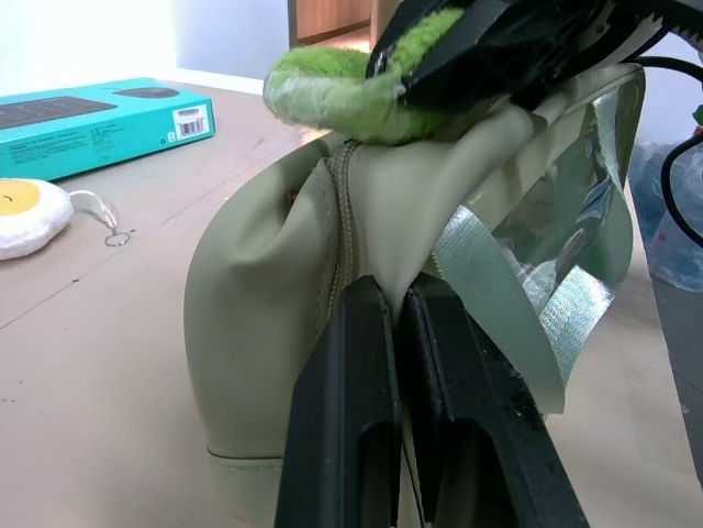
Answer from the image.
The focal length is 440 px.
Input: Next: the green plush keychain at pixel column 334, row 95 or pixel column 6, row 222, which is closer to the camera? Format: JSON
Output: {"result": "green plush keychain at pixel column 334, row 95"}
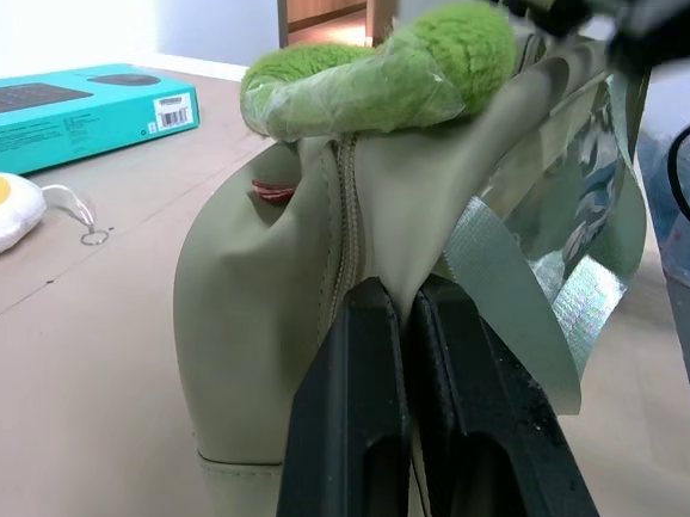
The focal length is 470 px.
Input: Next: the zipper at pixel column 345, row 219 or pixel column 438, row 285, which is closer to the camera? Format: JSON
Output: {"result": "pixel column 438, row 285"}
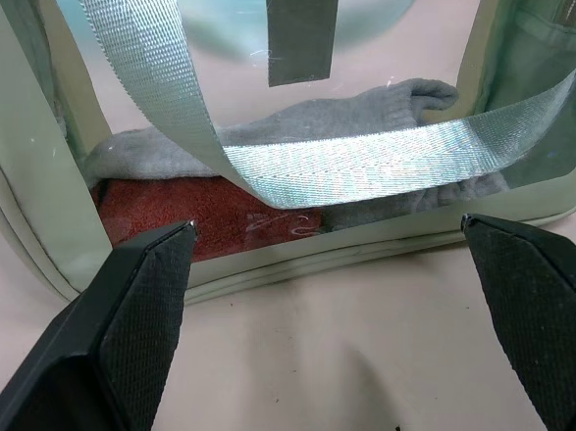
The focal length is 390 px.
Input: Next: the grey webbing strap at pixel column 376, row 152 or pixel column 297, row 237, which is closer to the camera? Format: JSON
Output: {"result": "grey webbing strap at pixel column 376, row 152"}
